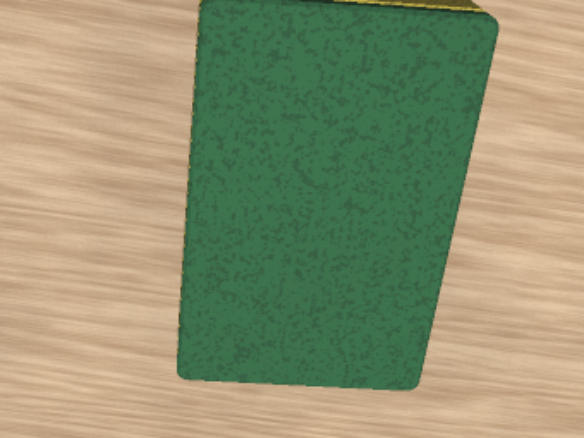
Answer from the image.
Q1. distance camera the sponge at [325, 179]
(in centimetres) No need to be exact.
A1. 23

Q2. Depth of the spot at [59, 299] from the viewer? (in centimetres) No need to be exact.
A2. 27

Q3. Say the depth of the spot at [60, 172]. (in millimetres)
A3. 248

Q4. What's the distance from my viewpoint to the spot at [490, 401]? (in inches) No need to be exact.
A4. 12

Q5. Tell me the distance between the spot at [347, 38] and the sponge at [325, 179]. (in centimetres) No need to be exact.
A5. 4

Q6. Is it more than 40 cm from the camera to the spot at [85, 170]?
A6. Nope.

